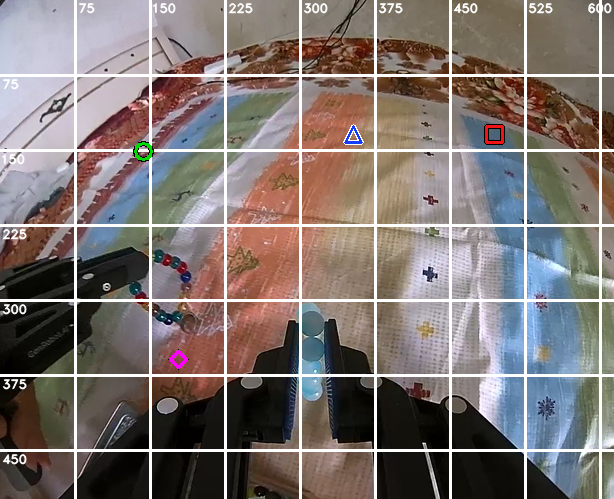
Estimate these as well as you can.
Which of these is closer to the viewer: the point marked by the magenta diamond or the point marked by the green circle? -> point marked by the magenta diamond
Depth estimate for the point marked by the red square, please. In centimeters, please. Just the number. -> 42.6
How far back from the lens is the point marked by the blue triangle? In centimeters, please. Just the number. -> 42.8
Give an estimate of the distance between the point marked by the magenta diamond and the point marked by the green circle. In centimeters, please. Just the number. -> 49.9
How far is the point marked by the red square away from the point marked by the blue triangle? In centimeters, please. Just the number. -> 30.6
